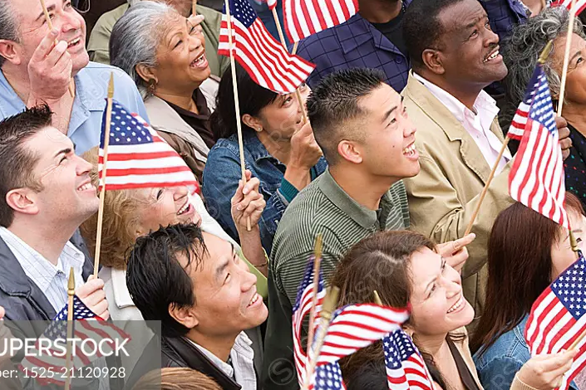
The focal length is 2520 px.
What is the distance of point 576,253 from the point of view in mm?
8852

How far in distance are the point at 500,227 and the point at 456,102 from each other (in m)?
1.80

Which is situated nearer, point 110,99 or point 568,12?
point 110,99

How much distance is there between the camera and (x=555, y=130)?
7.97 metres

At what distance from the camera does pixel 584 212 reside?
10.0m

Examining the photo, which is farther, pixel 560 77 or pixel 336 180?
pixel 560 77

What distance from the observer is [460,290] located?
815 cm

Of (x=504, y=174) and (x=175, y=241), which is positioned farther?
(x=504, y=174)

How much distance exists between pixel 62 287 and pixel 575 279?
1.65 meters

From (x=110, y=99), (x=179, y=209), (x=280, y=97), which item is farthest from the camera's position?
(x=280, y=97)

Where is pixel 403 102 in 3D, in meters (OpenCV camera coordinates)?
(0.47, -0.39, 10.59)

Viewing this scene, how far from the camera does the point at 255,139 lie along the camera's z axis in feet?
33.7

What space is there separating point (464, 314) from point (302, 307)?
0.82 meters

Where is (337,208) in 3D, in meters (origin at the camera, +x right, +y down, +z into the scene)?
(0.16, 0.05, 9.16)

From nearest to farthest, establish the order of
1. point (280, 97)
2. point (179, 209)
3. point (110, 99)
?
point (110, 99) → point (179, 209) → point (280, 97)

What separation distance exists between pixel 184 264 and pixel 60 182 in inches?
21.5

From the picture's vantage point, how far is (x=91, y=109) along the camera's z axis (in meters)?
9.78

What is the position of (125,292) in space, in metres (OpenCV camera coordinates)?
(-0.55, 0.32, 8.27)

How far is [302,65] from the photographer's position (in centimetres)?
982

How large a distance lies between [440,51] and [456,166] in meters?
0.83

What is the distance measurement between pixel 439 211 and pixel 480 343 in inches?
36.1

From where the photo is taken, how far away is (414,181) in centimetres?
1002

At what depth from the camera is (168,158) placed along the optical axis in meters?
7.72
